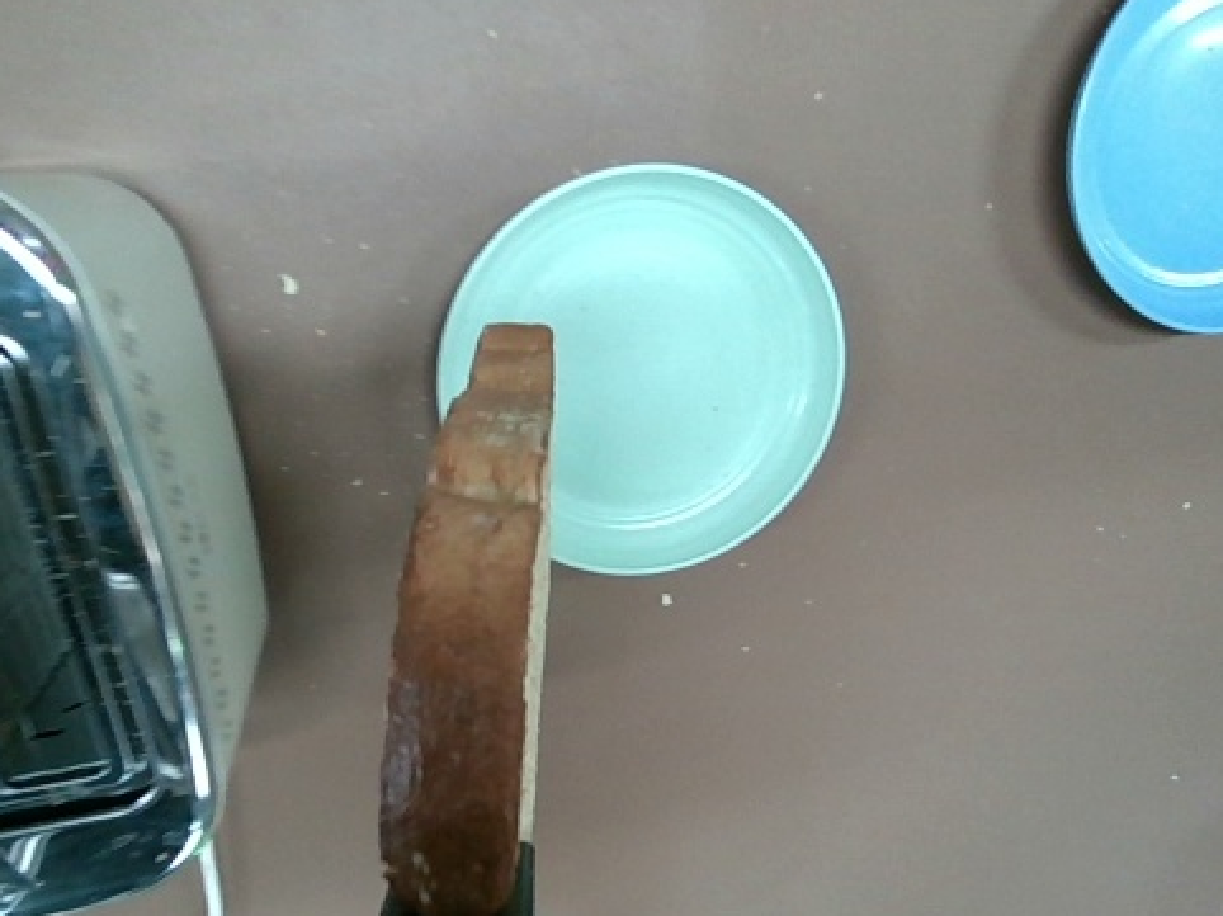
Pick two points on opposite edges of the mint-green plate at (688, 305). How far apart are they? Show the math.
True span: about 19.9 cm
Edges: (530, 204), (773, 517)
Span in the image = sqrt((773 - 530)^2 + (517 - 204)^2) = 396 px
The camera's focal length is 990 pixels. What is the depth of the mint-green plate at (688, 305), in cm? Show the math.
Distance = focal length * true span / span in the image = 990 * 19.9 / 396 = 49.8 cm
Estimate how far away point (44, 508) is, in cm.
29.5
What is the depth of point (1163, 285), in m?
0.504
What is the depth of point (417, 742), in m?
0.121
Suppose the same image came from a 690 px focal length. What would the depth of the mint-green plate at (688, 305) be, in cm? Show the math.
Distance = focal length * true span / span in the image = 690 * 19.9 / 396 = 34.7 cm
